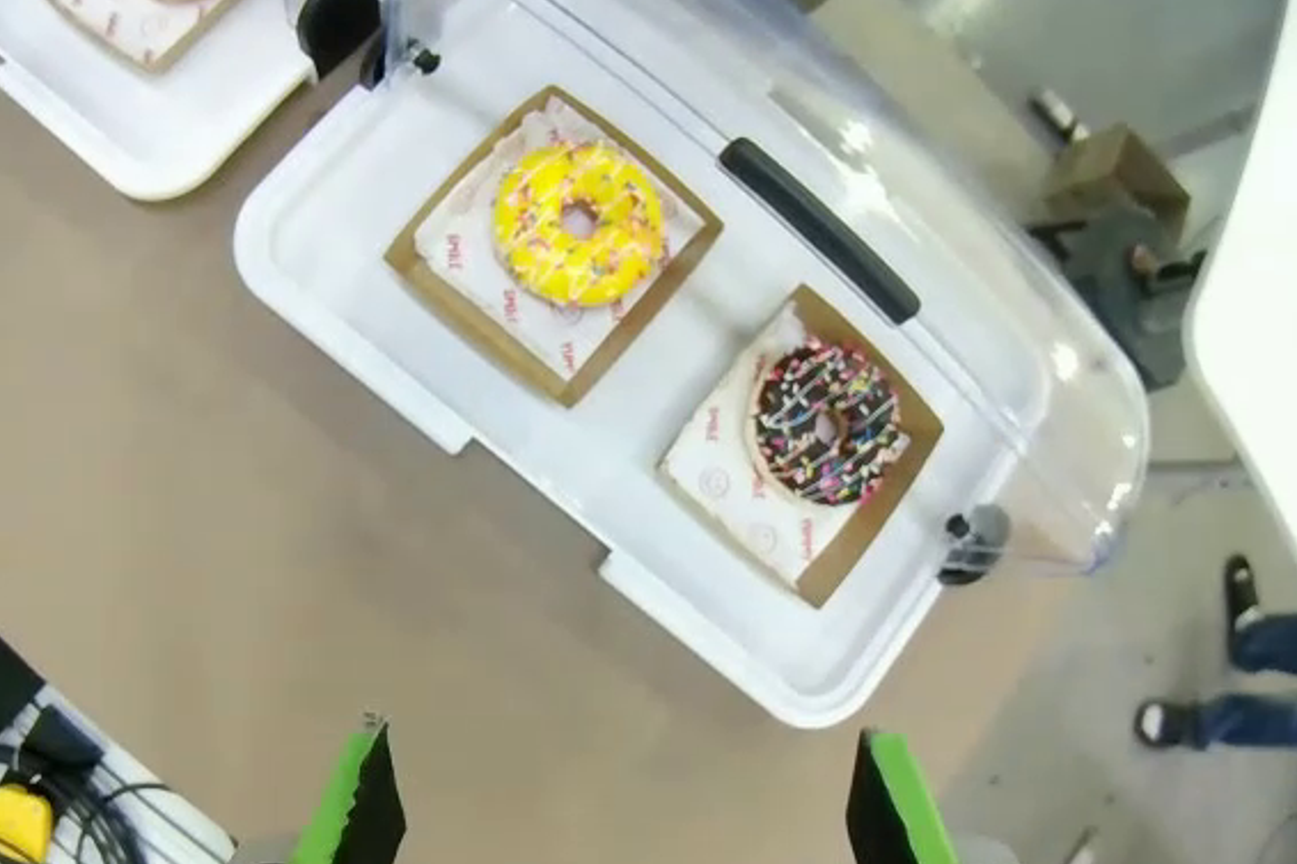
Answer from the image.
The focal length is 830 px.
1. For a 20cm opening, is the yellow donut seen at (564, 179) narrow enough? True or false?
True.
2. What is the distance between the camera and the yellow donut seen at (564, 179)? Reply in plain English.
The picture puts the yellow donut seen at (564, 179) at a depth of 42.4cm.
